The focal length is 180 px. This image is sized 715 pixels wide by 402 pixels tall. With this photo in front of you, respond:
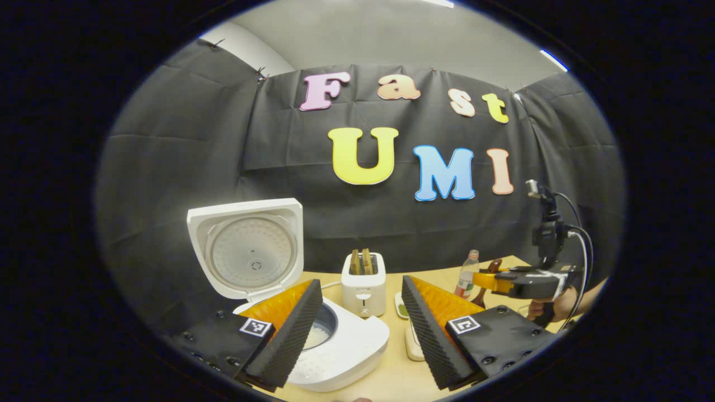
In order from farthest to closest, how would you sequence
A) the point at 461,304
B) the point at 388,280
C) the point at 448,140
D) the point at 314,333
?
the point at 448,140, the point at 388,280, the point at 314,333, the point at 461,304

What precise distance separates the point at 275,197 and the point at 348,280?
26.10 inches

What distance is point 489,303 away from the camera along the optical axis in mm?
422

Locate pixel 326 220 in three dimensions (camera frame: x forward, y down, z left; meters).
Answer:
(0.911, 0.097, 0.169)

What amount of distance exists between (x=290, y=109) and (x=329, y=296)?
1136mm

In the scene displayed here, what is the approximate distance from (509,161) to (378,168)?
2.933ft

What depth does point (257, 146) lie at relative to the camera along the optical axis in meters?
0.877

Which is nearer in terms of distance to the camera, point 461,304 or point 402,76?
point 461,304

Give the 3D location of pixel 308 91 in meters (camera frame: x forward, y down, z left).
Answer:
(0.864, -0.786, 0.315)

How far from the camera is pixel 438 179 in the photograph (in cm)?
87.3

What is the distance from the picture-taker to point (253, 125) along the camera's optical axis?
2.843 feet

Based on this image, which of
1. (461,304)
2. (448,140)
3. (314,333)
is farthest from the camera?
(448,140)

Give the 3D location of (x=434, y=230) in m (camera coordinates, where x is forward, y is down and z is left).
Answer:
(0.900, 0.167, -0.409)

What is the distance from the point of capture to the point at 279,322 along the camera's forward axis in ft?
0.236

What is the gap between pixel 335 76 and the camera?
84.9 cm

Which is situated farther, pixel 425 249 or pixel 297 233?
pixel 425 249

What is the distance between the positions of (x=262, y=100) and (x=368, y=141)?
799 mm

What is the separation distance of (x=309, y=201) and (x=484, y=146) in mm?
1092

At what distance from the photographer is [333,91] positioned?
86.5cm

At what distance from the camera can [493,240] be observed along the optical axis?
879 millimetres

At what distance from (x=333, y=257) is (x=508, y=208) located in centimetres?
114.6

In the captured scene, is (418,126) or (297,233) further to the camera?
(418,126)

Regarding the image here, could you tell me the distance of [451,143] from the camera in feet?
2.800
